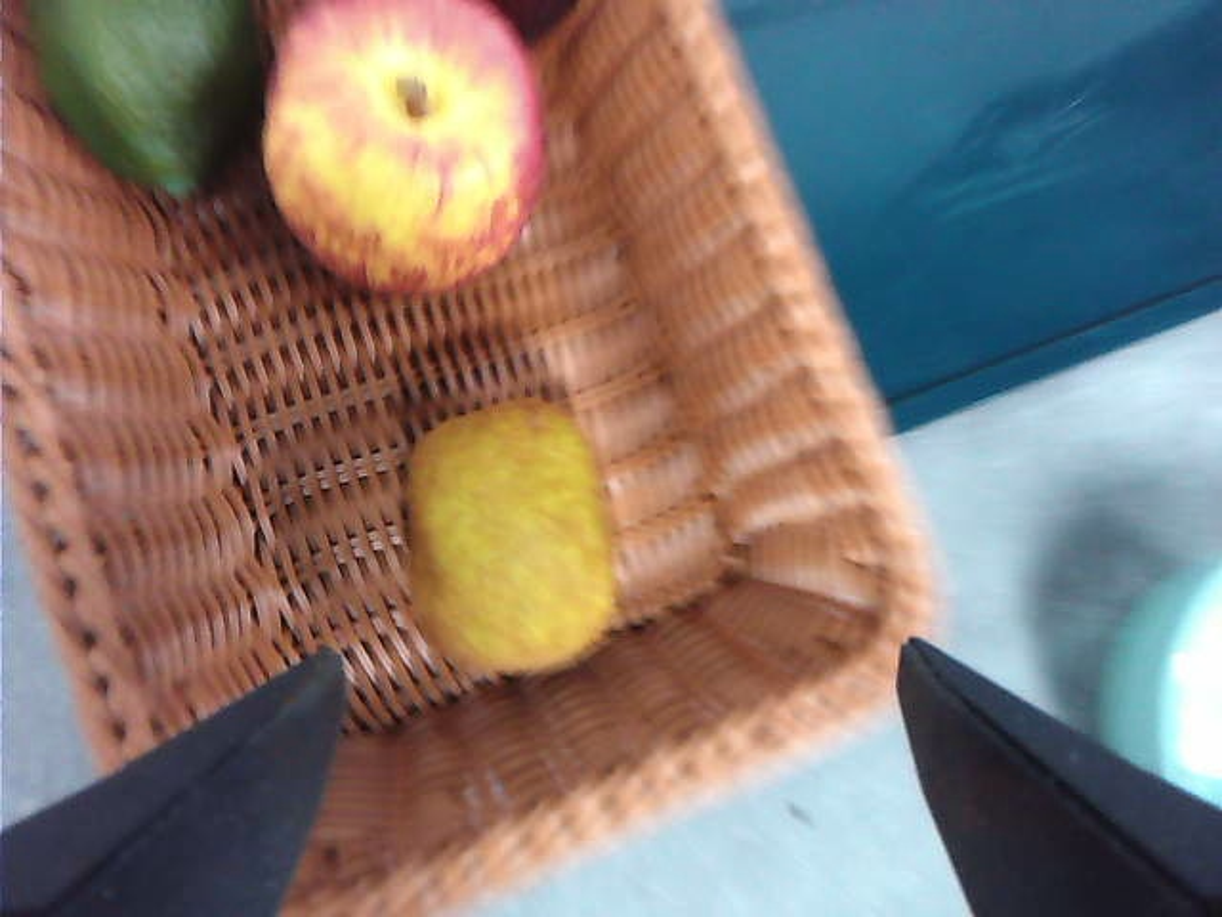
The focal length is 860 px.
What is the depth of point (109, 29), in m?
0.209
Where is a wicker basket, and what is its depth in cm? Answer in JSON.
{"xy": [764, 480], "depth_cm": 25.1}
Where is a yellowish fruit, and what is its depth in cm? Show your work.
Pixel: (510, 541)
Opposite edges: (502, 404), (520, 673)
Size in the image = sqrt((520 - 502)**2 + (673 - 404)**2) = 270 px
Actual size ~ 6.7 cm
Depth = focal length * actual size / size in the image = 860 * 6.7 / 270 = 21.3 cm
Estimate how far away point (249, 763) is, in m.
0.096
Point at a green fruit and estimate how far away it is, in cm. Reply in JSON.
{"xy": [134, 79], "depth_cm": 21.3}
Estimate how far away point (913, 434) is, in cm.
29.6
